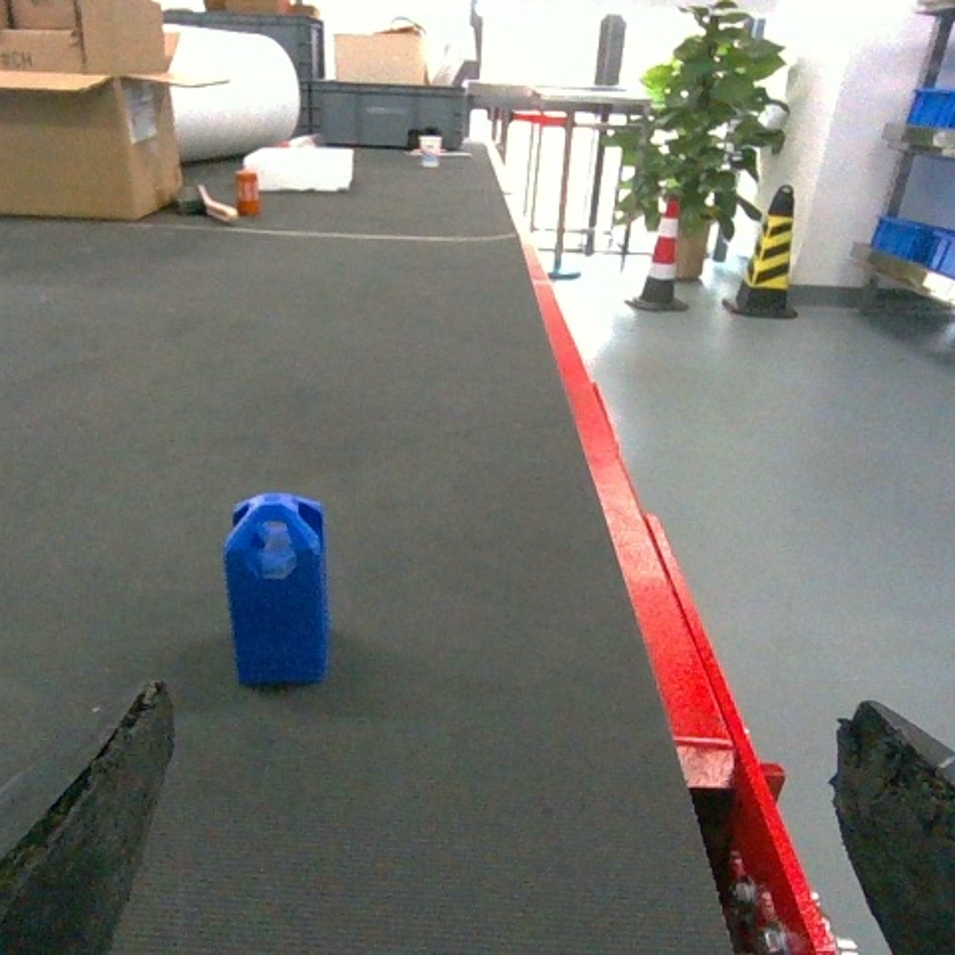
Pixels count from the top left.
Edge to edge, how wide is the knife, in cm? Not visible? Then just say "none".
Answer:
none
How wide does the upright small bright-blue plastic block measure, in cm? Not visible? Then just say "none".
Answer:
4.6
